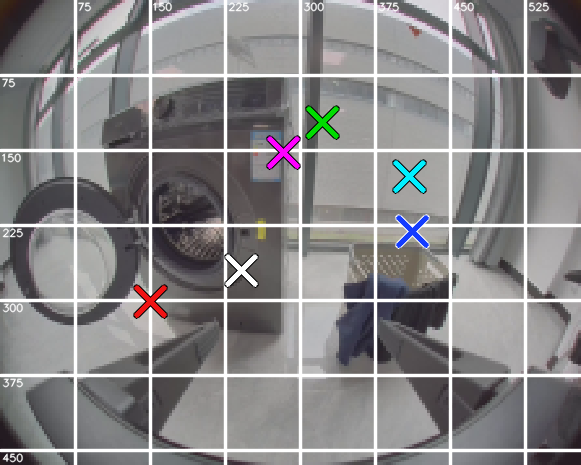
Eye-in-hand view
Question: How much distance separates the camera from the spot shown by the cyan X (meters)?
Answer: 1.104 metres

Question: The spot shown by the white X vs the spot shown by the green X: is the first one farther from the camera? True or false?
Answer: False

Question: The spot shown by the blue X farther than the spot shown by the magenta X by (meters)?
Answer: 0.958 metres

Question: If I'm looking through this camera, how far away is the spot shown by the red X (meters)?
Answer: 0.723 metres

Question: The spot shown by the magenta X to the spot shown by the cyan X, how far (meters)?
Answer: 1.222 metres

